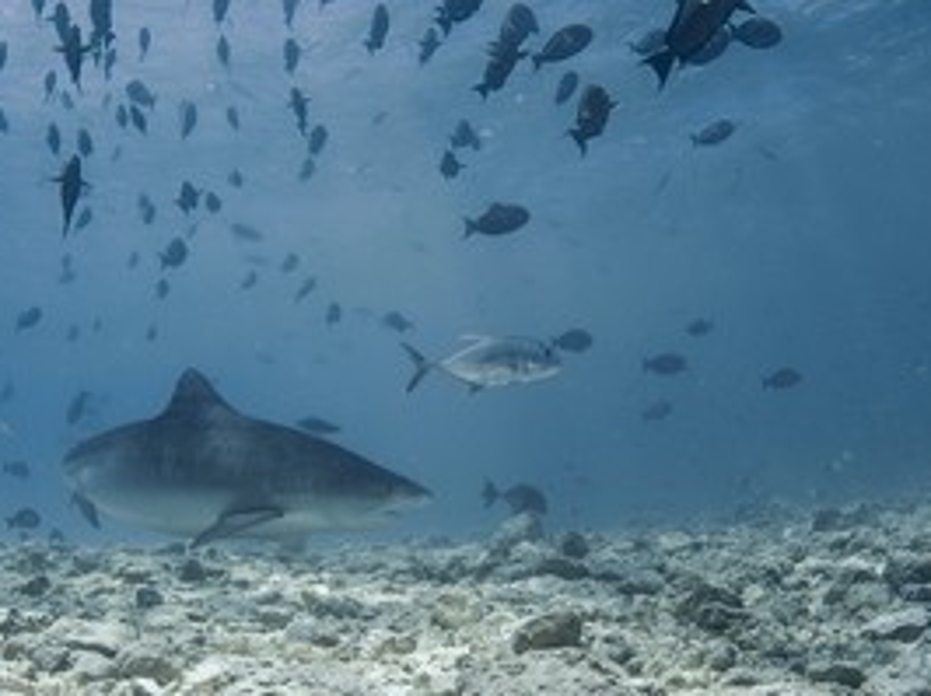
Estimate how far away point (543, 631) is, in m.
4.62
